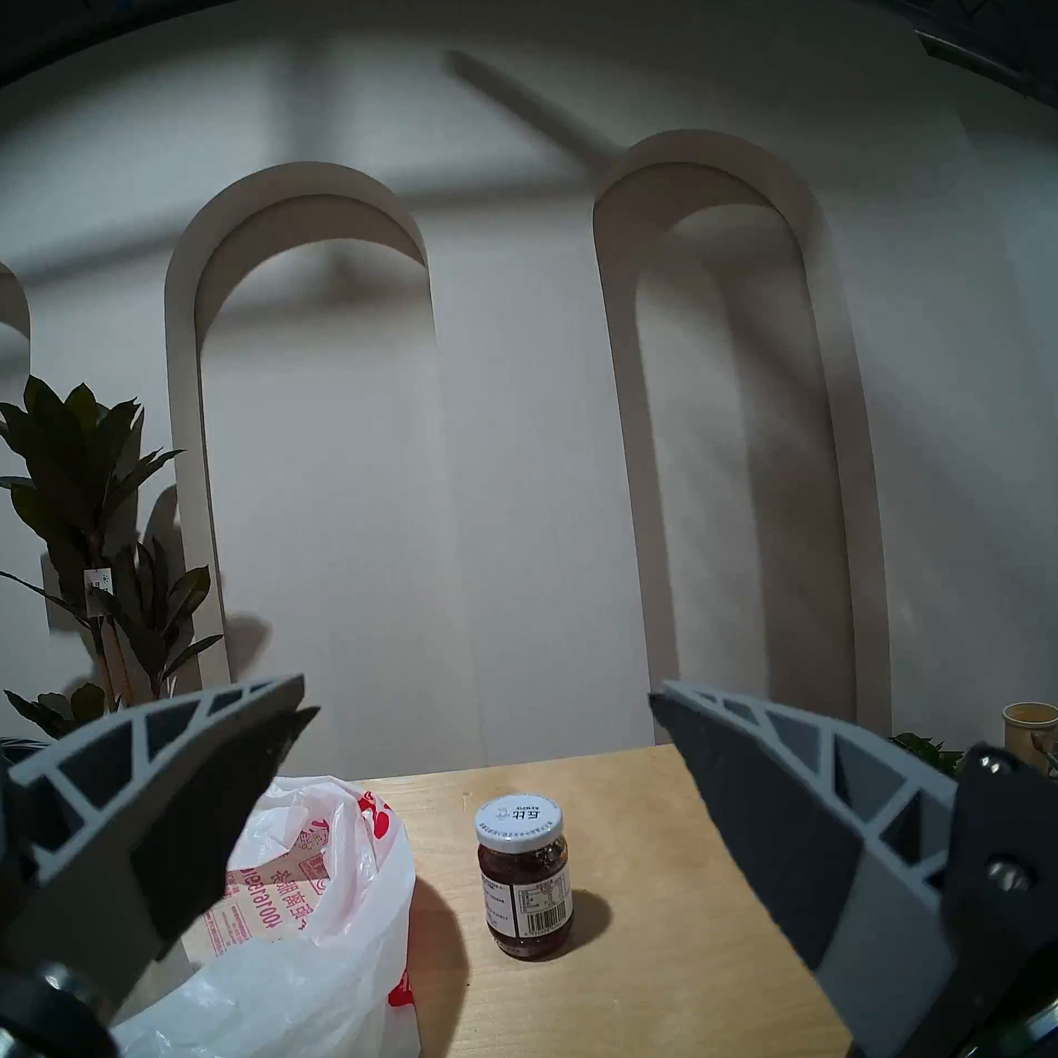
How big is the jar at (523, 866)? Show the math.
Physical size ≈ 10.5 cm
Endpoints: (514, 794), (536, 959)
Size in pixels = sqrt((536 - 514)^2 + (959 - 794)^2) = 166 px
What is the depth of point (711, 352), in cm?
172.6
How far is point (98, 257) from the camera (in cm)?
149.9
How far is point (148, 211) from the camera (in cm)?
150.3
